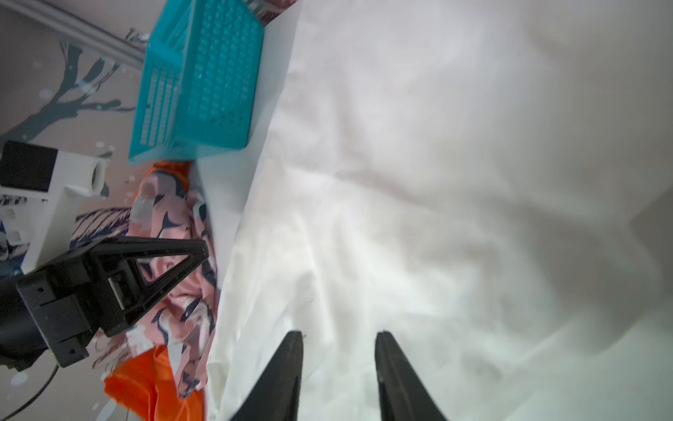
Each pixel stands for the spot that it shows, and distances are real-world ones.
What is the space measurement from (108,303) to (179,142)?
0.19 meters

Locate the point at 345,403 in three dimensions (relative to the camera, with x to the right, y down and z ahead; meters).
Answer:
(0.007, 0.149, 0.193)

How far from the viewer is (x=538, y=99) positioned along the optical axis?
13.2cm

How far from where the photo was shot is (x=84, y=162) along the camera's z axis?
185 millimetres

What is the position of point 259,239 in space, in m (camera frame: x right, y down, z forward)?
(-0.099, 0.037, 0.303)

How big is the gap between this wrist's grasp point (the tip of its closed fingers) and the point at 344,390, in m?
0.13

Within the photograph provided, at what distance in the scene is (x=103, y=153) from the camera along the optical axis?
544mm

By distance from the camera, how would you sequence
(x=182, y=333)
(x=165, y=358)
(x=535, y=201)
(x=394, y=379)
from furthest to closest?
1. (x=165, y=358)
2. (x=182, y=333)
3. (x=535, y=201)
4. (x=394, y=379)

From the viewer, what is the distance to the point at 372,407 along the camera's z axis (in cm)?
17.7

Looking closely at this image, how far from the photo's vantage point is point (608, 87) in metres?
0.12

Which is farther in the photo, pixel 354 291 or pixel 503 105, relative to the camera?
pixel 354 291

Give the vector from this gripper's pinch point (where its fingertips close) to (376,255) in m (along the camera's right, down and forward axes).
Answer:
(0.031, -0.016, 0.091)

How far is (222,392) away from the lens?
0.32 metres

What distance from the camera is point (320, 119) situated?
0.820ft

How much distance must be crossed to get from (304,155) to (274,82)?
0.475 ft

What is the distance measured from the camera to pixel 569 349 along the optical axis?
114 millimetres

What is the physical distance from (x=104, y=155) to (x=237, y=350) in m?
0.55

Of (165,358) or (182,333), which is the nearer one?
(182,333)

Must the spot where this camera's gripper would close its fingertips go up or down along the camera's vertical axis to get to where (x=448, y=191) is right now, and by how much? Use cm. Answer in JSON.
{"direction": "up", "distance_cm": 6.1}

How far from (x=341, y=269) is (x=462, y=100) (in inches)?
5.93

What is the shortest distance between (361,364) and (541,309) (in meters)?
0.13

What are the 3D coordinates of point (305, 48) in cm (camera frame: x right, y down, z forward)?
(-3.9, -18.4, 29.2)

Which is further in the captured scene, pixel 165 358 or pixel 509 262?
pixel 165 358

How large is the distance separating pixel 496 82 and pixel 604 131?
5.8 cm

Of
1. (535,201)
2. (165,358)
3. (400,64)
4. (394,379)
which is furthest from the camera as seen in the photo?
(165,358)

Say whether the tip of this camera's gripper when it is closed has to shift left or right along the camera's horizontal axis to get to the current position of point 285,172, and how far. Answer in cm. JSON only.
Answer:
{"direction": "left", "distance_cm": 6.3}

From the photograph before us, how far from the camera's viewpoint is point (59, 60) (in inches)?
19.02
